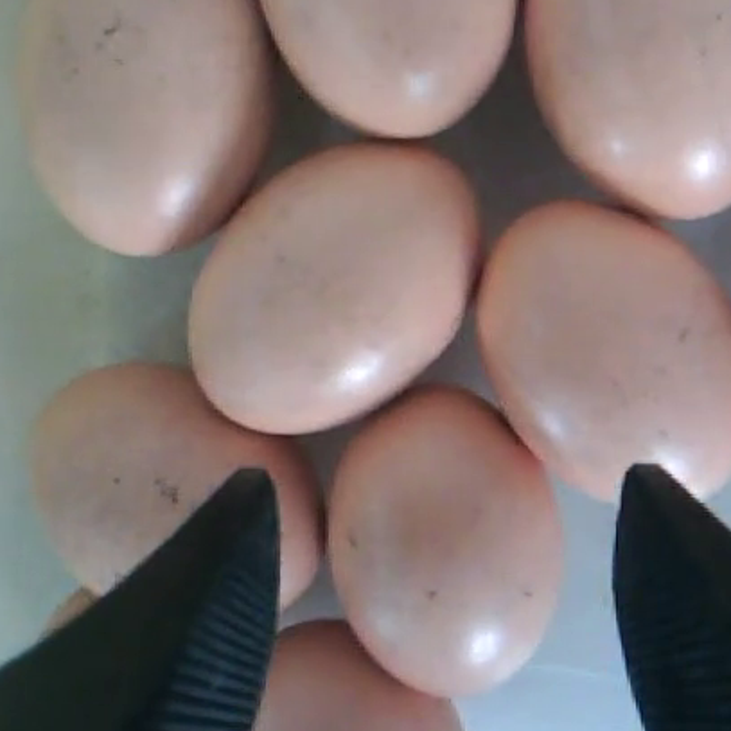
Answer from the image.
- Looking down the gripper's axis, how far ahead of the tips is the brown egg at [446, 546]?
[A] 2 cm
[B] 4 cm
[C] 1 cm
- A
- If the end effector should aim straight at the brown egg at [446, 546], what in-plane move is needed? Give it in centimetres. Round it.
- 0 cm left / 2 cm down
